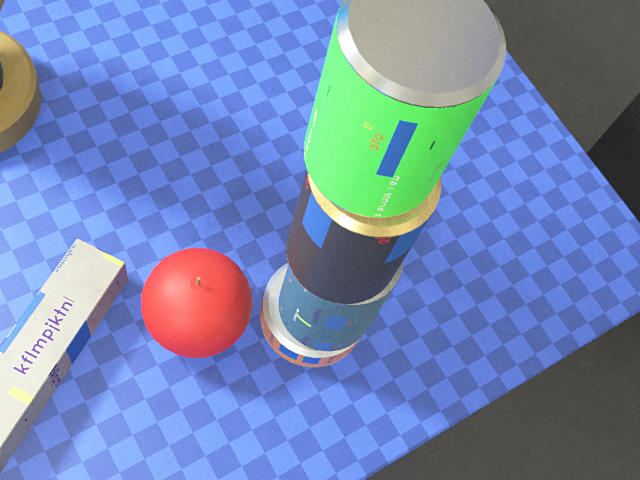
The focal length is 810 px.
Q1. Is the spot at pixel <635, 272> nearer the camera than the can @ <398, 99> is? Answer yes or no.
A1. no

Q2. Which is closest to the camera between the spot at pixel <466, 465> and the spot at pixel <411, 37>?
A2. spot at pixel <411, 37>

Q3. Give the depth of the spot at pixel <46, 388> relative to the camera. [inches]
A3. 23.2

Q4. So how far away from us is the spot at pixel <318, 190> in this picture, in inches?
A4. 16.9

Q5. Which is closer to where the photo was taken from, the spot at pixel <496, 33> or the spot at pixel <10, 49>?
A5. spot at pixel <496, 33>

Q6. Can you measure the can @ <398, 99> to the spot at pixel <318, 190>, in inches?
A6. 4.3

